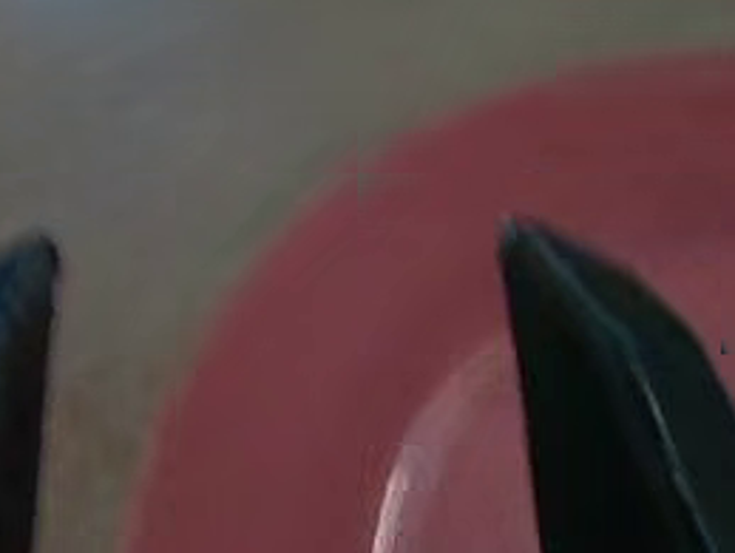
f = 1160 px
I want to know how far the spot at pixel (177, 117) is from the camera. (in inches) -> 9.5
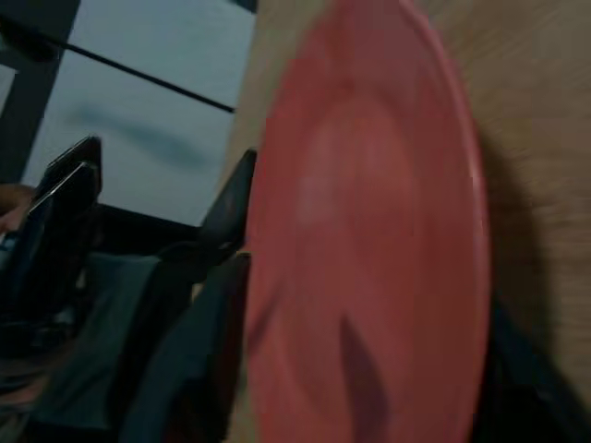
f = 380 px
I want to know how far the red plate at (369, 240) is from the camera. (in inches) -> 5.9
